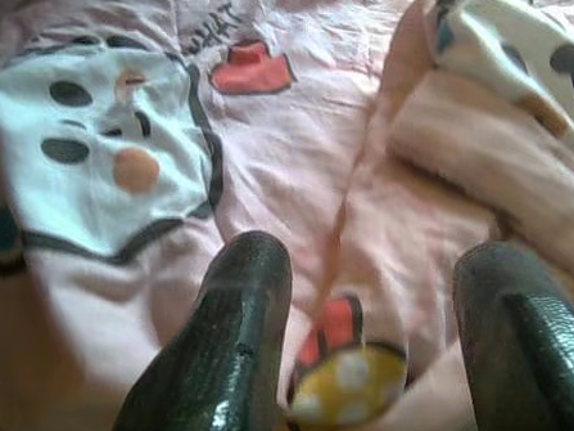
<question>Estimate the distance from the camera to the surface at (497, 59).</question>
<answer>approx. 0.255 m</answer>
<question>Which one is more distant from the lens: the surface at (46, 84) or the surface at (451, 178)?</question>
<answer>the surface at (46, 84)</answer>
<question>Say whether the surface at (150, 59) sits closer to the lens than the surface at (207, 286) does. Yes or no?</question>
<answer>no</answer>
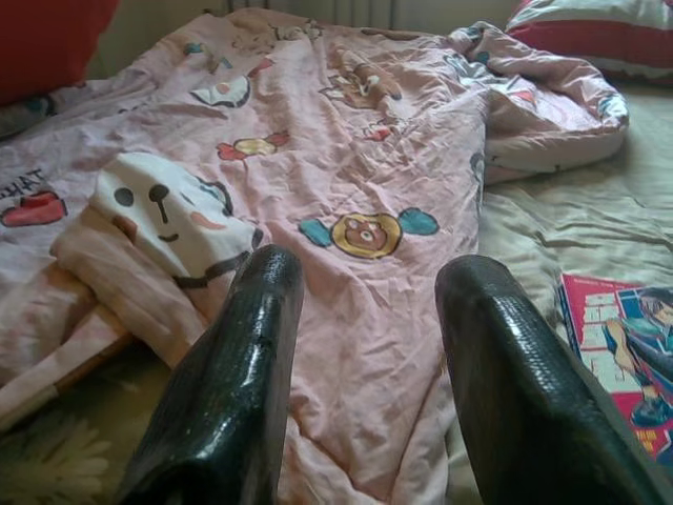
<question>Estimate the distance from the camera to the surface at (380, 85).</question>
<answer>approx. 0.822 m</answer>
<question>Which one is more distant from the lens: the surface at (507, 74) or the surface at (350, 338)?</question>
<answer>the surface at (507, 74)</answer>
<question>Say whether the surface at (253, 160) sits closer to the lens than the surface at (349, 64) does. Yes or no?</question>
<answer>yes</answer>
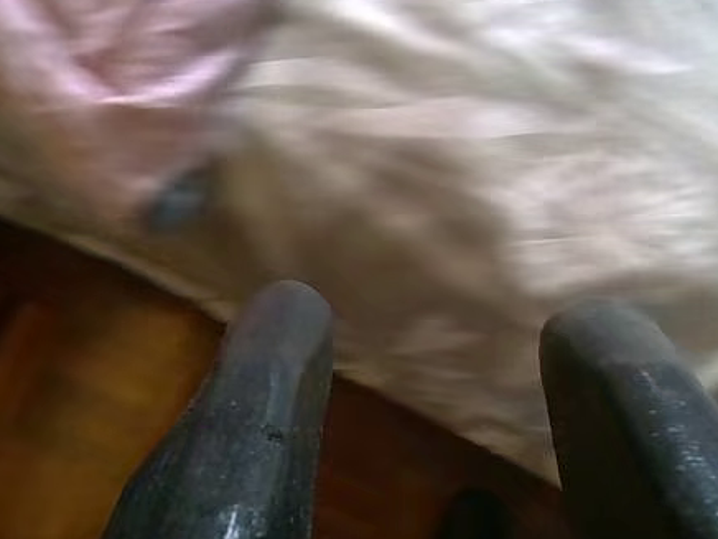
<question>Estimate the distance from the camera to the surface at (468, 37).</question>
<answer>approx. 0.312 m</answer>
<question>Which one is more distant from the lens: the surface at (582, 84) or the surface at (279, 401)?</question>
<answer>the surface at (582, 84)</answer>
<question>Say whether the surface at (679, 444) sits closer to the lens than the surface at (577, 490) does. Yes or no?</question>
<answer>yes</answer>
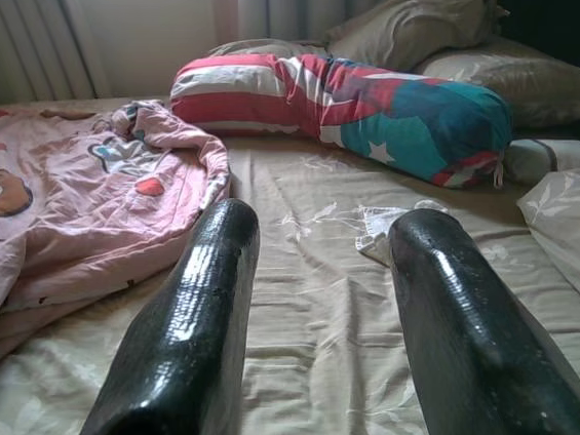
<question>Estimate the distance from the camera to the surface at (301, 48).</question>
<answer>approx. 1.190 m</answer>
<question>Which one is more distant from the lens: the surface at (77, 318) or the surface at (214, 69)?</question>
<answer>the surface at (214, 69)</answer>
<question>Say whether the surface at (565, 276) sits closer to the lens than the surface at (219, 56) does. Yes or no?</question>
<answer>yes</answer>
